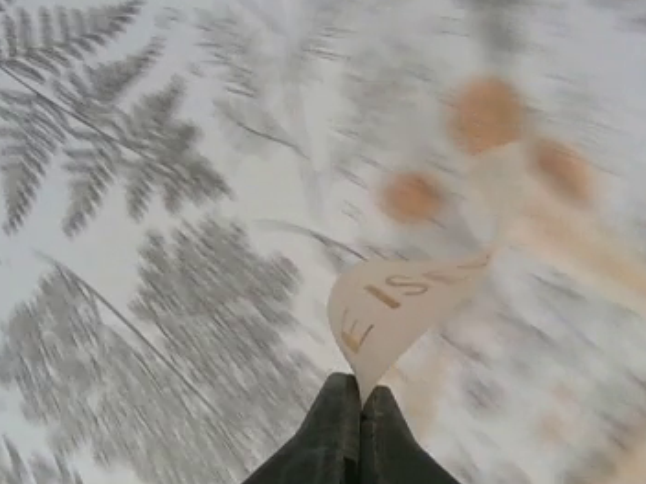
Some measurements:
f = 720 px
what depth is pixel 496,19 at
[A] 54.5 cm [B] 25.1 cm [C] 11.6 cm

B

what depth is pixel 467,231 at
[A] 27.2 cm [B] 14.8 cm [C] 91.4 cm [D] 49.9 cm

A

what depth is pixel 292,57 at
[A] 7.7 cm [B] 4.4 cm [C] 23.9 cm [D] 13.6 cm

C

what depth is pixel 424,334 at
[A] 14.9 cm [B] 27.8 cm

B

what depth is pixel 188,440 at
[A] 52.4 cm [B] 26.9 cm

B

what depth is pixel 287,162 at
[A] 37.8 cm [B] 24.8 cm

B

